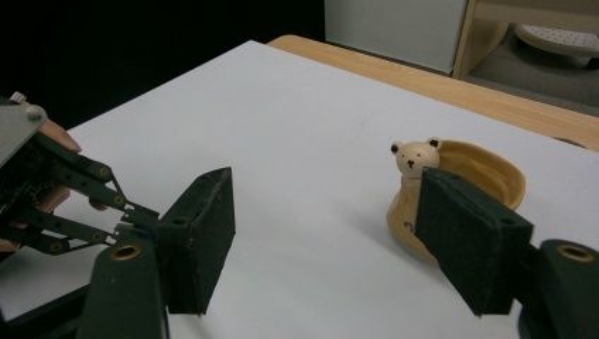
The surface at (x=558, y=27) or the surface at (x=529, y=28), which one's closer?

The surface at (x=558, y=27).

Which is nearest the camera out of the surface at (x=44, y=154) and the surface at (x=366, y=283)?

The surface at (x=44, y=154).

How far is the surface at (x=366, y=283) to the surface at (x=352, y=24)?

About 160.7 cm.

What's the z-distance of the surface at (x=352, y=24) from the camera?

About 159.4 cm.

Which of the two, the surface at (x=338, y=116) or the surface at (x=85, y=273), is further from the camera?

The surface at (x=338, y=116).

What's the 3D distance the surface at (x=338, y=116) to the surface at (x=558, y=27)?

About 117.5 cm.

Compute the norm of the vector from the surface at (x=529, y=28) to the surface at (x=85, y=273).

About 205.1 cm.

